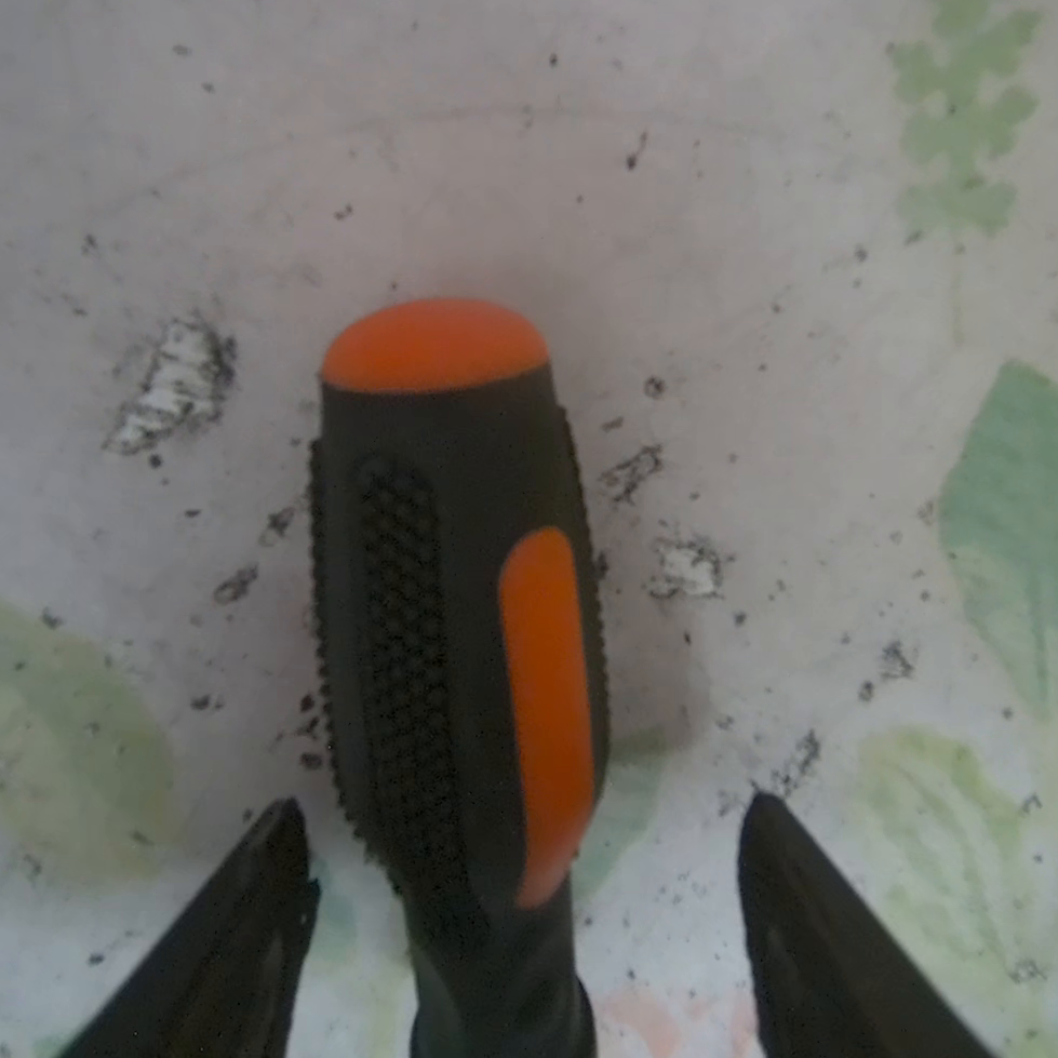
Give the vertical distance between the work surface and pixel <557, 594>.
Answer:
26 mm.
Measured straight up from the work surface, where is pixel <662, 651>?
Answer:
0 mm.
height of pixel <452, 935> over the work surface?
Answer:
25 mm.
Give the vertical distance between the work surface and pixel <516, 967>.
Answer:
23 mm.
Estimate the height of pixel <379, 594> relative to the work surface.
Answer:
27 mm.
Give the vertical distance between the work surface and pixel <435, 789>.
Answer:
28 mm.
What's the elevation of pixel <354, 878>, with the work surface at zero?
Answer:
0 mm.
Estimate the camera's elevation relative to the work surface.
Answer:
92 mm.
